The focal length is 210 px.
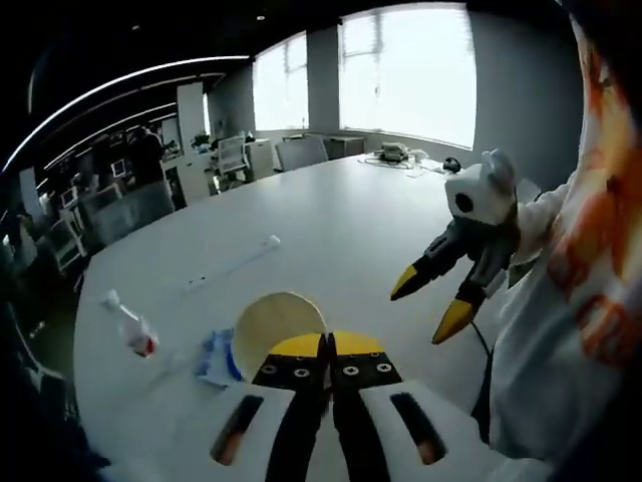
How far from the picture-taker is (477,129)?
1.45 metres

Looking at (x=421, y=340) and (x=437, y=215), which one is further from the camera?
(x=437, y=215)

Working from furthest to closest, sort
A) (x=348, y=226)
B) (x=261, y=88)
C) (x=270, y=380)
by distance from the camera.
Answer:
1. (x=261, y=88)
2. (x=348, y=226)
3. (x=270, y=380)

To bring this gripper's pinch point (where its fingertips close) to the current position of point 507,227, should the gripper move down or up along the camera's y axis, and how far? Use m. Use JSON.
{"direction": "up", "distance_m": 0.062}

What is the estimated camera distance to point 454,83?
140.1 centimetres

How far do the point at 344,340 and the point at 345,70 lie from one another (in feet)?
10.08

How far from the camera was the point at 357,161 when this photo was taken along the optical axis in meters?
1.41

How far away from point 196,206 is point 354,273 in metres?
0.79

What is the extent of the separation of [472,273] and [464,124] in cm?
220.4

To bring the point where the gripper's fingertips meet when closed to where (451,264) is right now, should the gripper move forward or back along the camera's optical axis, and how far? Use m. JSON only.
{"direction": "forward", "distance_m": 0.102}

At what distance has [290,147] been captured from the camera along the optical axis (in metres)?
1.44

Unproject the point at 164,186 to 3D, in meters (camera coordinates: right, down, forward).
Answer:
(-0.816, -0.263, 0.808)

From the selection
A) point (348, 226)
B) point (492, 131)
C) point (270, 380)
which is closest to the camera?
point (270, 380)

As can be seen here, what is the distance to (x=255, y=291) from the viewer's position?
418mm

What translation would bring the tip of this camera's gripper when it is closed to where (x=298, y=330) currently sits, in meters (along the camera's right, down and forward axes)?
(-0.017, 0.012, 0.009)

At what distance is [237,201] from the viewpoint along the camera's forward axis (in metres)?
0.84

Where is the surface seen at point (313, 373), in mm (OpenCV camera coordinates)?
(-5, 51, 70)

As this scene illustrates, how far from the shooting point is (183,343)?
0.29m

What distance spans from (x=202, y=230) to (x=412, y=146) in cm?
221.0

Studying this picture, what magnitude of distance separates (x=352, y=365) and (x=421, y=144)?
240.1cm

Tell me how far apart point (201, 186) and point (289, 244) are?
2.82 metres

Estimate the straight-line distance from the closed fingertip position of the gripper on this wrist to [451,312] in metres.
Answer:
0.13

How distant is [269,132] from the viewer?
3654 mm

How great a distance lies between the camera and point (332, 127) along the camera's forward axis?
8.817ft

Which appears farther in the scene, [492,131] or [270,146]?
[270,146]

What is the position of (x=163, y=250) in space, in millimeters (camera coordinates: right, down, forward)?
(-540, 38, 545)

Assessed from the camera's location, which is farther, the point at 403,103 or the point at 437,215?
the point at 403,103
